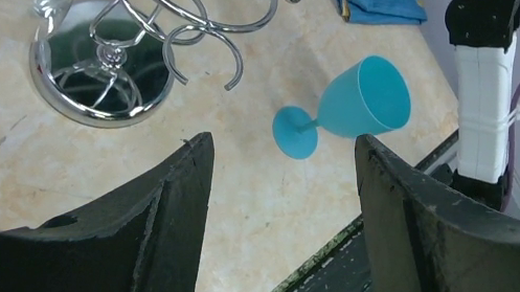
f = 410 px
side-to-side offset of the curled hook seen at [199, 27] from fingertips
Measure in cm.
5.3 centimeters left.

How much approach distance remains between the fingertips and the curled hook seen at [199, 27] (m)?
0.111 meters.

